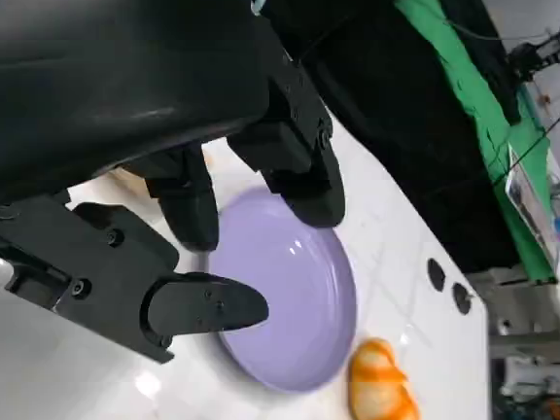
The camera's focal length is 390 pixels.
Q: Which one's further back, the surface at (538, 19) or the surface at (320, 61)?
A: the surface at (538, 19)
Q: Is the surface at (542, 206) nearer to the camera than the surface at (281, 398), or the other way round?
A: the surface at (281, 398)
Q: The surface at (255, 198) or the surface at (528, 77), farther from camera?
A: the surface at (528, 77)
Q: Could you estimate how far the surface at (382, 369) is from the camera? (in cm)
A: 41.4 cm
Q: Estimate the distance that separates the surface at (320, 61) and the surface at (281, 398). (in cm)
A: 71.8 cm
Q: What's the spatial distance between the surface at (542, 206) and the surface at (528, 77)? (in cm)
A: 47.6 cm
